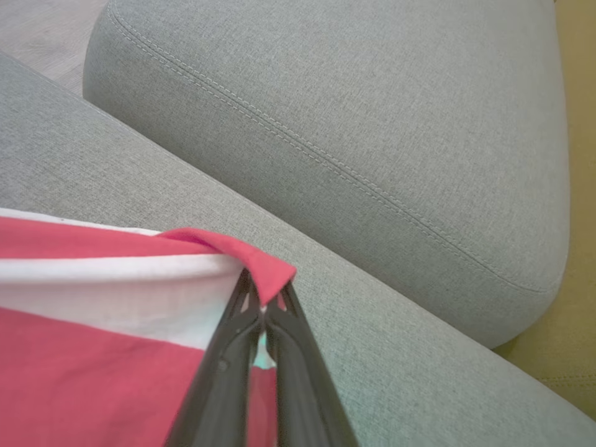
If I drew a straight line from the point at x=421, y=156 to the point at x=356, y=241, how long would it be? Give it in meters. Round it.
0.10 meters

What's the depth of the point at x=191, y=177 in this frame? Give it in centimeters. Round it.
20 centimeters

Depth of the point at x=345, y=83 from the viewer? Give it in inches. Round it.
12 inches

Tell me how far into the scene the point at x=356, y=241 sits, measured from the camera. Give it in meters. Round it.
0.30 meters

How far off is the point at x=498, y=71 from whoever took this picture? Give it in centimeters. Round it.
43 centimeters

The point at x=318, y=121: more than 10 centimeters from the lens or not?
Yep

